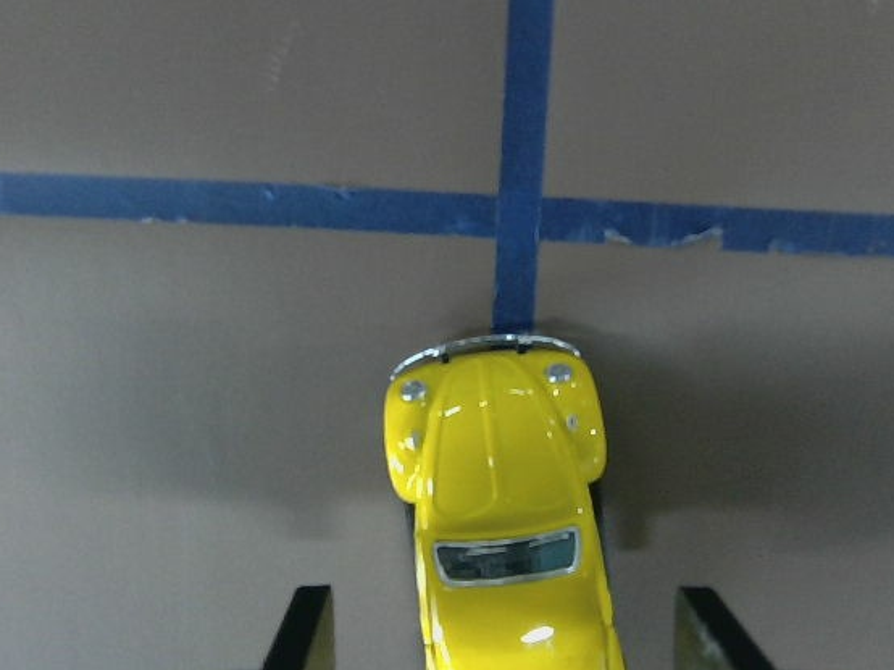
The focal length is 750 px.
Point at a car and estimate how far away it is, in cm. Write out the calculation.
Location: (494, 422)
Opposite edges: (413, 548), (599, 531)
Span in pixels = √((599 − 413)² + (548 − 531)²) = 187 px
Physical span ≈ 3.7 cm
Distance = focal length × physical span ÷ span in pixels = 750 × 3.7 ÷ 187 = 14.8 cm
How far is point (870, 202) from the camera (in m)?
0.17
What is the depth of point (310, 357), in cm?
17.7
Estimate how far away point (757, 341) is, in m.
0.17
